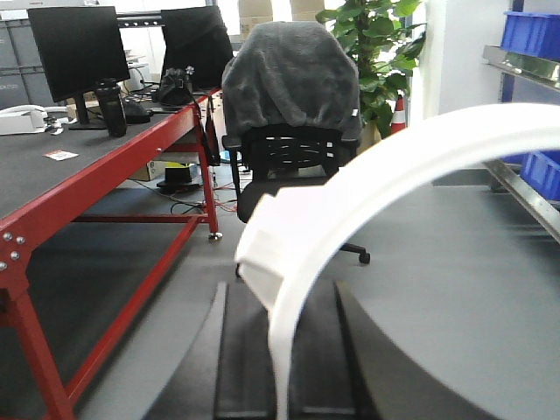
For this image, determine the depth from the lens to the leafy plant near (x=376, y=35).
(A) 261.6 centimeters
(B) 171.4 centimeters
(A)
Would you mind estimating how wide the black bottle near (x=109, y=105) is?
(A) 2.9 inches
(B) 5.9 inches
(A)
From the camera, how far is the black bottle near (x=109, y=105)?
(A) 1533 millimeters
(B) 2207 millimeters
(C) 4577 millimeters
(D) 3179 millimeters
(A)
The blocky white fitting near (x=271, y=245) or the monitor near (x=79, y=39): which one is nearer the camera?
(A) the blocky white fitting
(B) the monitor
(A)
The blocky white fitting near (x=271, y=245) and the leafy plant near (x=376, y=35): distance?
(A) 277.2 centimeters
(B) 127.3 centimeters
(A)
